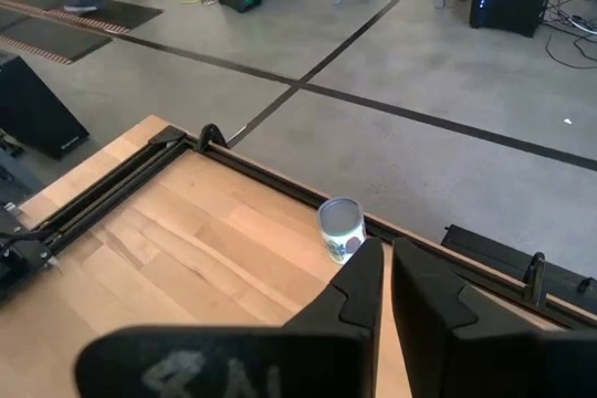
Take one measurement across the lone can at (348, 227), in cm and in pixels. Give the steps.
Physical span ≈ 6.0 cm
Edge pixels: (322, 236), (364, 222)
Apparent span = √((364 - 322)² + (236 - 222)²) = 44 px
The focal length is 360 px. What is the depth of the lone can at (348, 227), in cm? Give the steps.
Depth = focal length · physical span / apparent span = 360 · 6.0 / 44 = 49.1 cm
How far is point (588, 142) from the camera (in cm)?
178.9
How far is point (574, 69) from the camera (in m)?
2.187
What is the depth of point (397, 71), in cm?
239.8
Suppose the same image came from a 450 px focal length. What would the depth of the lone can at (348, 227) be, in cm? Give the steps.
Depth = focal length · physical span / apparent span = 450 · 6.0 / 44 = 61.4 cm
